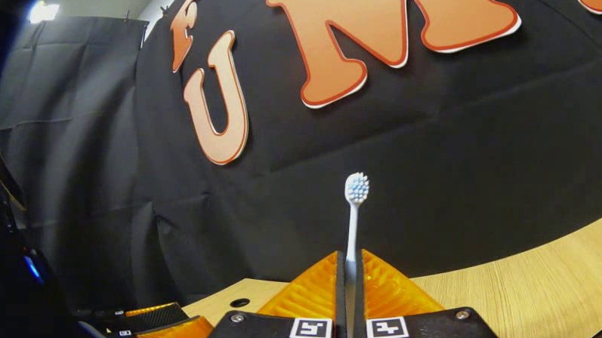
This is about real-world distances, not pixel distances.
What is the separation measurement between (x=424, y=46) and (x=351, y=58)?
10.8cm

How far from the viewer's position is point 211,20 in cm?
48.8

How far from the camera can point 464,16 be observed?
0.197m

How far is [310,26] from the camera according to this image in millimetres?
330

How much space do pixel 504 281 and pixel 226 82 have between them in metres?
0.663

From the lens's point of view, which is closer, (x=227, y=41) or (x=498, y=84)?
(x=498, y=84)

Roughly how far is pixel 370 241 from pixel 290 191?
17.7 centimetres

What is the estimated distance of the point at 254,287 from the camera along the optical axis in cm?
57.9

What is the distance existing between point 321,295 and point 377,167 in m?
0.277

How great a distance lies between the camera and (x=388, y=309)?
0.079m

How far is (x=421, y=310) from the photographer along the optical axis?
0.074 meters

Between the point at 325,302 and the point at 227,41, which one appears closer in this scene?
the point at 325,302

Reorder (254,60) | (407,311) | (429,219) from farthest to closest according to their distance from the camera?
1. (254,60)
2. (429,219)
3. (407,311)

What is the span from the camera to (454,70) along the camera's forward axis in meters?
0.239

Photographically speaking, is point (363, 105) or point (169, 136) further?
point (169, 136)

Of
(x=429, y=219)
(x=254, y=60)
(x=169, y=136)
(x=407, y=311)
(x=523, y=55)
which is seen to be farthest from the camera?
(x=169, y=136)

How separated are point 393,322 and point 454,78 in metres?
0.310

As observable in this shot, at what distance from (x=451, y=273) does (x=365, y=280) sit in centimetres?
34.8

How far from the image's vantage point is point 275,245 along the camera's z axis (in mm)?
521

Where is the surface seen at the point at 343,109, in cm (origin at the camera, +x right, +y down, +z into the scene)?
(6.2, -10.0, 34.6)

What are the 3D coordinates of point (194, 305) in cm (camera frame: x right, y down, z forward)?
(-31.6, 43.0, 52.3)

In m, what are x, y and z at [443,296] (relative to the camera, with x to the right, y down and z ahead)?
(0.206, 0.236, 0.281)

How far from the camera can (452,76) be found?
24.4cm
